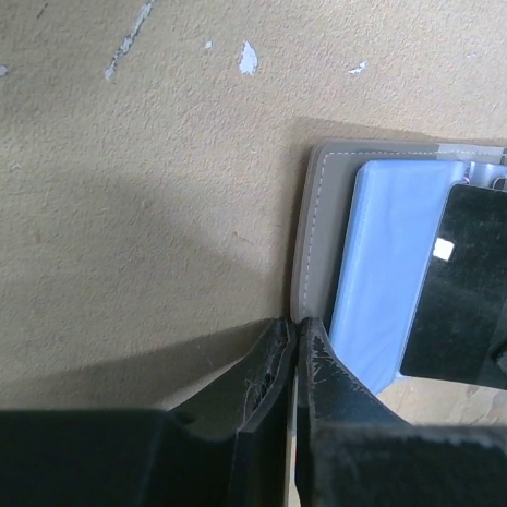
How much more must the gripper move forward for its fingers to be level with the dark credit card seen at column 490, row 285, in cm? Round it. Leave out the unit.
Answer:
3
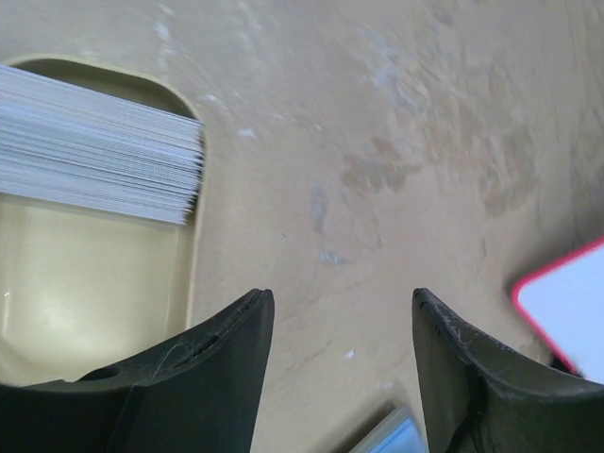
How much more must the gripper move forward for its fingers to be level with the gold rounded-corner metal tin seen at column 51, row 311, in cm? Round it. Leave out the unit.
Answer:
4
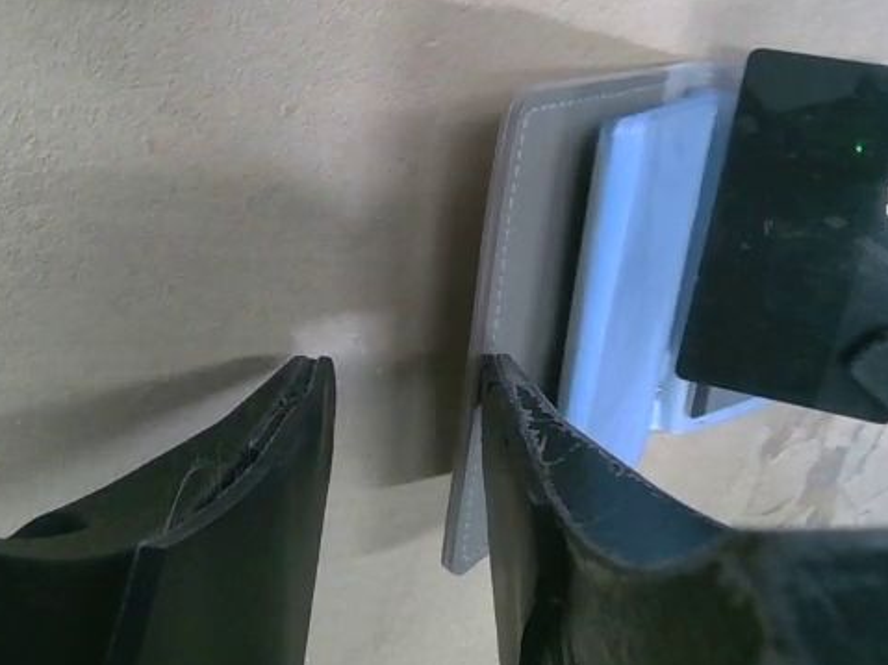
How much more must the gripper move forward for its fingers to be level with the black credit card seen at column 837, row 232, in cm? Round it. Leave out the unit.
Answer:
4
